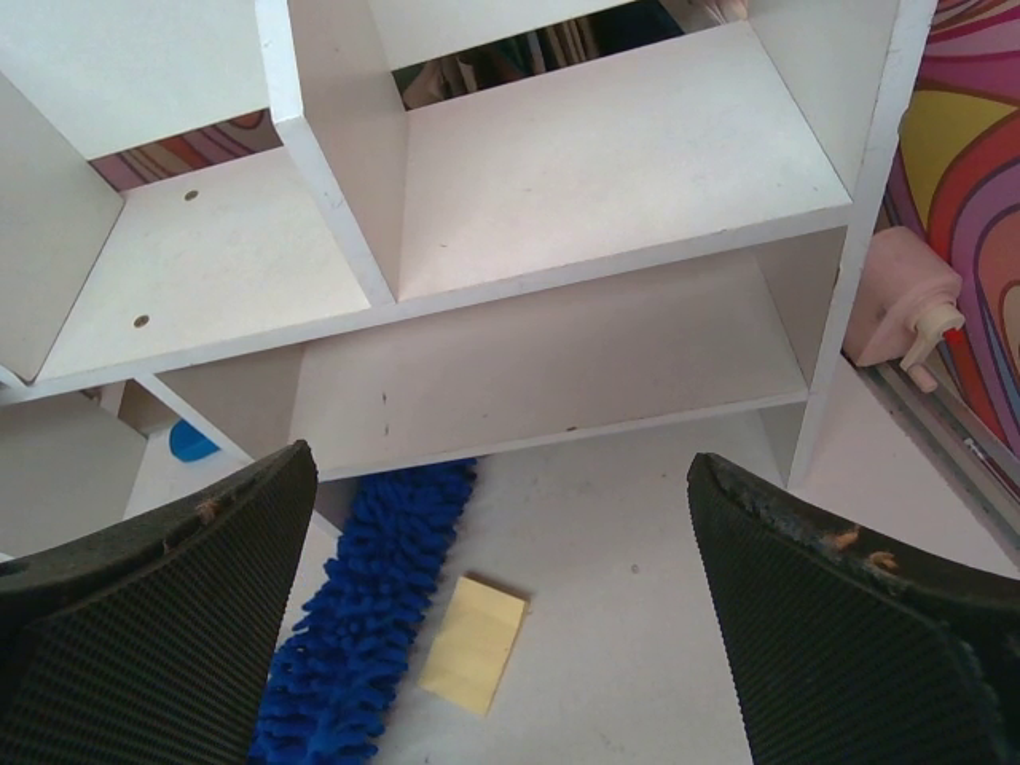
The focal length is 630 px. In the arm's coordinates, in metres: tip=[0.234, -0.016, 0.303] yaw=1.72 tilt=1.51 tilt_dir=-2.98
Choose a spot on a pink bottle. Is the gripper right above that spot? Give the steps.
Pink bottle: at (904, 306)
Going straight down, the gripper lands at: (632, 699)
Gap right in the image ~ 0.210 m
Gap up in the image ~ 0.220 m
Image right, in the arm's axes = (cos(yaw), sin(yaw)) = (cos(1.72), sin(1.72)) = (-0.149, 0.989)
Image up, in the arm's axes = (-sin(yaw), cos(yaw)) = (-0.989, -0.149)
Move = gap right * image right + gap up * image up = 0.210 * (-0.149, 0.989) + 0.220 * (-0.989, -0.149) = (-0.249, 0.175) m
Target = tip + move = (0.234, -0.016) + (-0.249, 0.175) = (-0.015, 0.159) m
Length of the move = sqrt((-0.249)**2 + 0.175**2) = 0.304 m
Lined up (within 0.02 m)? 0.304 >= 0.02, so no
